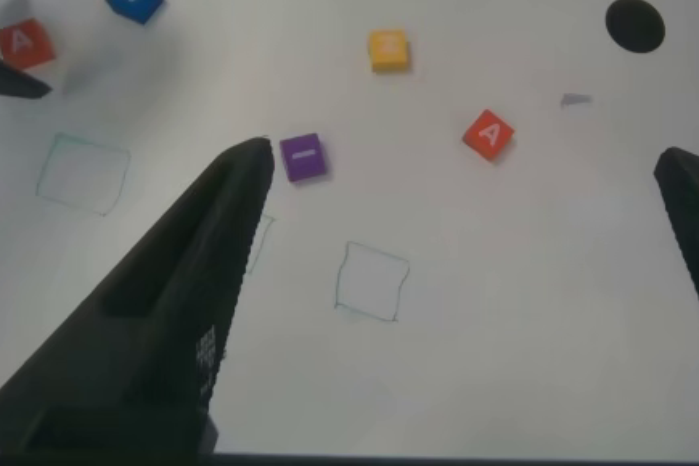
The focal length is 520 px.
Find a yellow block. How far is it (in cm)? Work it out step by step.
Position in the image: (389, 49)
Edges: (389, 31), (389, 71)
Apparent span = 71 − 31 = 40 px
True span ≈ 3.3 cm
Distance from the camera = focal length × true span / apparent span = 520 × 3.3 / 40 = 42.9 cm
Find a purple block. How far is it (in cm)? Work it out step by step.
Position in the image: (301, 150)
Edges: (298, 136), (308, 177)
Apparent span = √((308 − 298)² + (177 − 136)²) = 42 px
True span ≈ 3.2 cm
Distance from the camera = focal length × true span / apparent span = 520 × 3.2 / 42 = 39.6 cm
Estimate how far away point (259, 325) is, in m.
0.374
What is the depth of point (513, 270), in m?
0.410
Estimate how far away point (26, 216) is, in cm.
37.2
